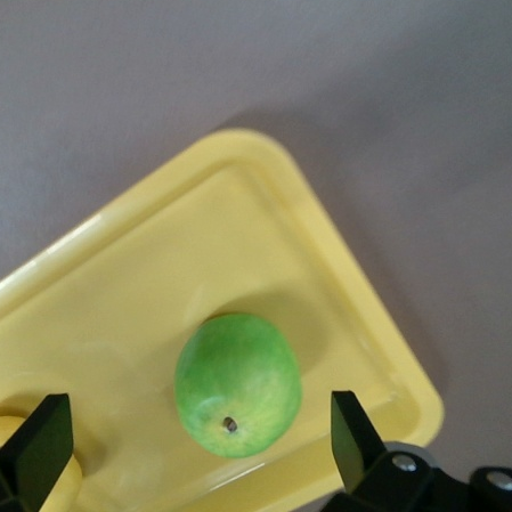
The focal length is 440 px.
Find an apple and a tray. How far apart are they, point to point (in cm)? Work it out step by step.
Apple: pixel (240, 384), depth ≈ 25.0 cm
Tray: pixel (262, 180), depth ≈ 25.3 cm
Offset in the image plane ≈ 11.7 cm
Depth offset = 25.3 - 25.0 = 0.3 cm
Straight-line distance = √(offset in the image plane² + depth offset²) = √(11.7² + 0.3²) = 11.7 cm
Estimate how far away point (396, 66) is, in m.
0.245
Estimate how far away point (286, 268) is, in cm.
28.7
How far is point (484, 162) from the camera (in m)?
0.266
